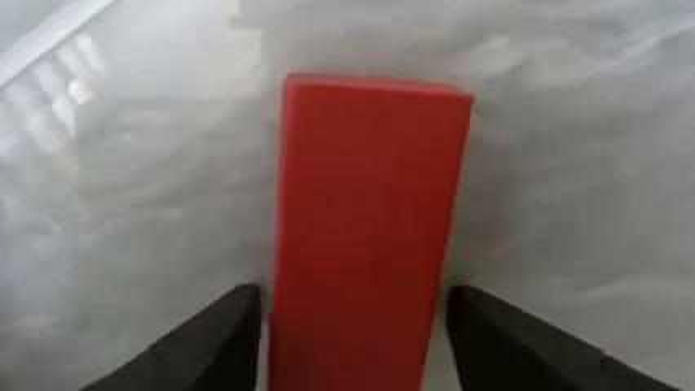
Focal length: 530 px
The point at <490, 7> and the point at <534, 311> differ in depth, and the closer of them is the point at <490, 7>.
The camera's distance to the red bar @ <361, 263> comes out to 9 cm.
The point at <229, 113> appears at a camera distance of 10 cm.
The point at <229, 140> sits 10 cm from the camera.
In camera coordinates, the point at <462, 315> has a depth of 10 cm.
